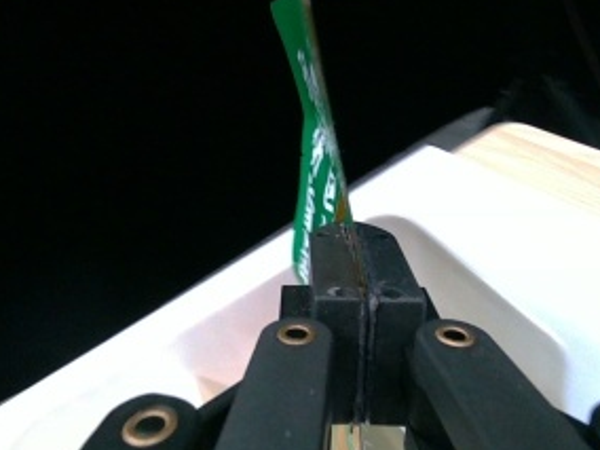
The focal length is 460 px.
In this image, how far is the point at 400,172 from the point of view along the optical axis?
17.68 inches

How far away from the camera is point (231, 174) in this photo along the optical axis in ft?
3.491

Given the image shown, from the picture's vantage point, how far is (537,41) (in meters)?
1.225

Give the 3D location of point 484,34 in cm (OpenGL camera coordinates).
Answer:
(50.7, 52.1, -125.2)

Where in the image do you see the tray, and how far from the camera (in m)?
(476, 279), 0.216 m

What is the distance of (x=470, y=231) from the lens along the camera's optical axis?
0.364m

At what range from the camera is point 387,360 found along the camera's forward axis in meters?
0.078

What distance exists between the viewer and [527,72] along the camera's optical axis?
1.301 metres

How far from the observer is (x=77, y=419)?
235mm

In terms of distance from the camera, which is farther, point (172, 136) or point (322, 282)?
point (172, 136)

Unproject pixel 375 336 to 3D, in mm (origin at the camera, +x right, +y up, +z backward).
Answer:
(13, -19, -77)

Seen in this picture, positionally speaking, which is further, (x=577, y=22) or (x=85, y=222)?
(x=577, y=22)

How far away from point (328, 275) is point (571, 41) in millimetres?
1378

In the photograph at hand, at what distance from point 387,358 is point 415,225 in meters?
0.179

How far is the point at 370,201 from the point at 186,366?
0.780 ft

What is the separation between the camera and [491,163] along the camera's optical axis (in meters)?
0.454

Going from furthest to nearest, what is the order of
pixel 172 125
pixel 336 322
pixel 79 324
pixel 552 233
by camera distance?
pixel 79 324 → pixel 172 125 → pixel 552 233 → pixel 336 322

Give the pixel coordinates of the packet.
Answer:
[313, 132]

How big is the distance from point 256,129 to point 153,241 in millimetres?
348
